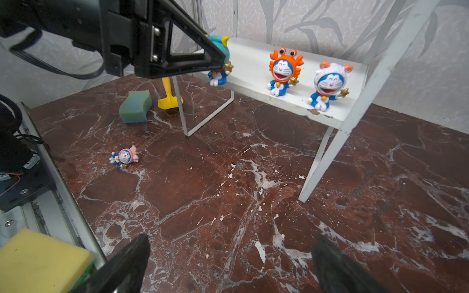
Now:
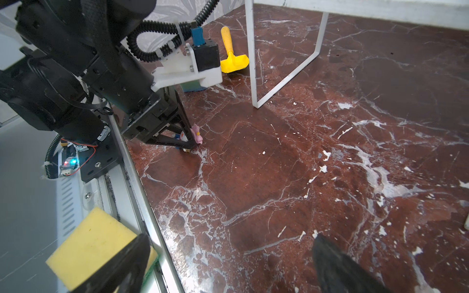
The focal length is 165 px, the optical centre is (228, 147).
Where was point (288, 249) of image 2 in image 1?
[203, 231]
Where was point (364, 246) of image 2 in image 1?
[249, 219]
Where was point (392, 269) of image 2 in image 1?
[263, 229]
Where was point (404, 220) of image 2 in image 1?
[272, 200]
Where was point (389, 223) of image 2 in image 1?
[264, 203]
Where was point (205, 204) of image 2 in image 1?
[140, 212]
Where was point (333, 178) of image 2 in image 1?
[236, 181]
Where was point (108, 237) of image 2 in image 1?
[39, 252]
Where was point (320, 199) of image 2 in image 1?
[226, 195]
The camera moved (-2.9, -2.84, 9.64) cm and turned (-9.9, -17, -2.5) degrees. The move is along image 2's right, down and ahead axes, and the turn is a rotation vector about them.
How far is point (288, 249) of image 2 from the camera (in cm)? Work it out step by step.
Match in image 1: (203, 231)
Lens distortion: small, but non-square pixels can throw off triangulation
Depth ≈ 18.3 cm
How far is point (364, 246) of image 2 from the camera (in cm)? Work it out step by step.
Match in image 1: (249, 219)
Lens distortion: small, but non-square pixels can throw off triangulation
Depth ≈ 17.2 cm
